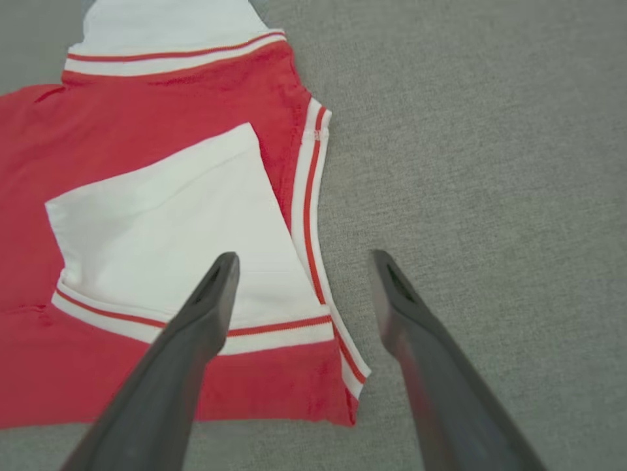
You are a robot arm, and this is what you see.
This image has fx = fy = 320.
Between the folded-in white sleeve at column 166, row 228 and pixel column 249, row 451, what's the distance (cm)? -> 12.9 centimeters.
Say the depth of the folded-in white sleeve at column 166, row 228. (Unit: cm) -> 18.5 centimeters.
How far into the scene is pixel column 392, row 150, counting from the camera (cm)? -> 18.8 centimeters.
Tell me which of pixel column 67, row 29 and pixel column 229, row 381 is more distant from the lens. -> Pixel column 67, row 29.
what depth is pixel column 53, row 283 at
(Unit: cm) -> 18.5 centimeters.
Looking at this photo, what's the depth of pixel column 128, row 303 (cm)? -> 17.8 centimeters.
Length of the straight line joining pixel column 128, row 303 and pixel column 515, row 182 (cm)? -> 22.6 centimeters.
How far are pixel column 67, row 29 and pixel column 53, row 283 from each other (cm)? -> 21.9 centimeters.
